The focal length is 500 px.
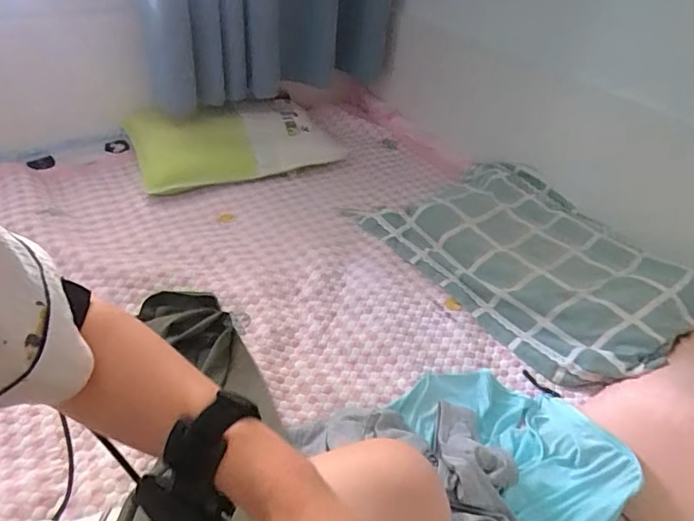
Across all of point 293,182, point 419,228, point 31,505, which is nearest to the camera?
point 31,505

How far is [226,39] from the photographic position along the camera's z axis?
991 millimetres

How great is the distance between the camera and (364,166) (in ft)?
3.74

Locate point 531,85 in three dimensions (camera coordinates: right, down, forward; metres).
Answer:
(0.368, -0.349, 0.993)

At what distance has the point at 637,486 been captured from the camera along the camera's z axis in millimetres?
533

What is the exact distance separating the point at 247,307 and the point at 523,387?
412mm

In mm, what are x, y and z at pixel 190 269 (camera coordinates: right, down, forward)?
(-252, 15, 801)

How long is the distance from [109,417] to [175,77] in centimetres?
86.9

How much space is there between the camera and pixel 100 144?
1.09 metres

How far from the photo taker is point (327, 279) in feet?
2.68

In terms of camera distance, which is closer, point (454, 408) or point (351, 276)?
point (454, 408)

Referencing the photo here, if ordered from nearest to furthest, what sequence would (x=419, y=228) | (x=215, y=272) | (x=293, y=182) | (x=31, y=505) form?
1. (x=31, y=505)
2. (x=215, y=272)
3. (x=419, y=228)
4. (x=293, y=182)

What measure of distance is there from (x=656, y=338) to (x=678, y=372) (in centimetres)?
5.4

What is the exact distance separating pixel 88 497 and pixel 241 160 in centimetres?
66.9

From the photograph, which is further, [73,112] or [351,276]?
[73,112]

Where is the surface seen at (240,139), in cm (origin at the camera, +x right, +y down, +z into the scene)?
(-21.6, -24.5, 100.6)

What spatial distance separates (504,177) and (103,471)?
2.795 ft

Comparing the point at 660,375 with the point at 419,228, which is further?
the point at 419,228

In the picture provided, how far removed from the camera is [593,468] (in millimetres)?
561

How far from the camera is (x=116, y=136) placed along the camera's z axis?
1084 mm

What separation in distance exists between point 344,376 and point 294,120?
2.085 feet

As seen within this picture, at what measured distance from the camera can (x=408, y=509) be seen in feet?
1.33

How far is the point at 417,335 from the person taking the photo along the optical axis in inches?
29.31
